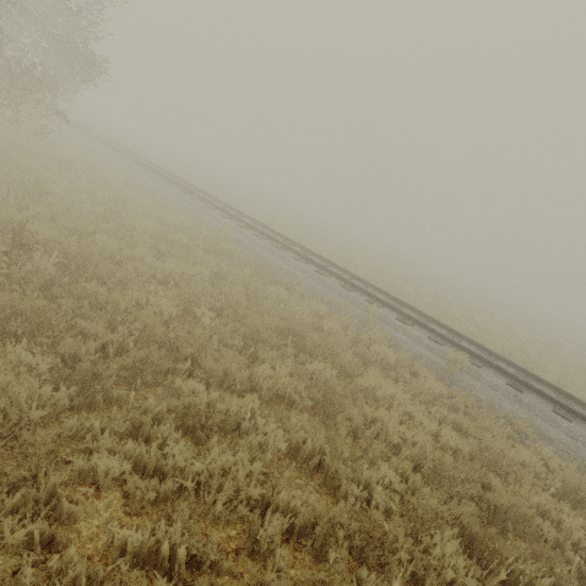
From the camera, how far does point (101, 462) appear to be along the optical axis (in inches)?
138

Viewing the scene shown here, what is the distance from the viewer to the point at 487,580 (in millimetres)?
4234

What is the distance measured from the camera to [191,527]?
3.31 metres

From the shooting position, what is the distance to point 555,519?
18.3 ft

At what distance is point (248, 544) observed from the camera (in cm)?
355

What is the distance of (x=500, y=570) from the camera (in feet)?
14.5

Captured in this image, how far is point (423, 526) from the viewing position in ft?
14.5

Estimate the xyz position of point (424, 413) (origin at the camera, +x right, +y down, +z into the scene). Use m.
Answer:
(2.19, 1.98, 6.54)

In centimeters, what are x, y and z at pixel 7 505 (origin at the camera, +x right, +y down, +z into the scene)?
(-206, 153, 295)

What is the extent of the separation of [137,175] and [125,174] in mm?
571

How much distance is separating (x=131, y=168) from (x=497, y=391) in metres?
18.4

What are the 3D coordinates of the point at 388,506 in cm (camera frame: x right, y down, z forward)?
(110, 246, 462)

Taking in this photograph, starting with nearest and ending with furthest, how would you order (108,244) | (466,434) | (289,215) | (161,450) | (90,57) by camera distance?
1. (161,450)
2. (466,434)
3. (108,244)
4. (90,57)
5. (289,215)

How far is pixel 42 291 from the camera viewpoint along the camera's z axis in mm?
6049

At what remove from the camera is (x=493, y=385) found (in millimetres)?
9447

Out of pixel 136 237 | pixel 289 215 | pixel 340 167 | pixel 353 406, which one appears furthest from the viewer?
pixel 340 167

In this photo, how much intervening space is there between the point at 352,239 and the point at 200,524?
33.3m

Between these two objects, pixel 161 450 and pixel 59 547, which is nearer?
pixel 59 547

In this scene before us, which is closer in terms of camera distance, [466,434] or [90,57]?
[466,434]

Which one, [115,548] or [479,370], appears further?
[479,370]
